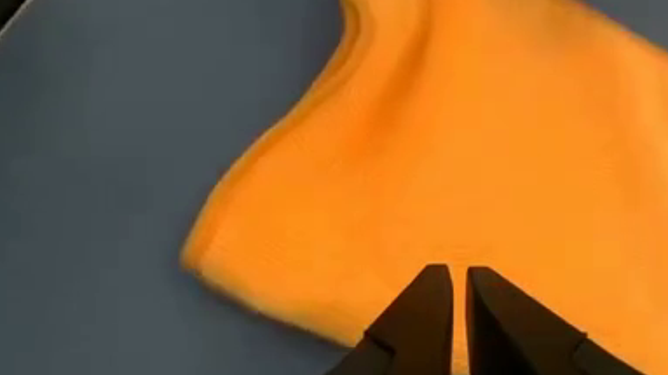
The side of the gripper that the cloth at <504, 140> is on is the right.
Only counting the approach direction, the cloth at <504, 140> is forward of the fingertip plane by 9.7 cm.
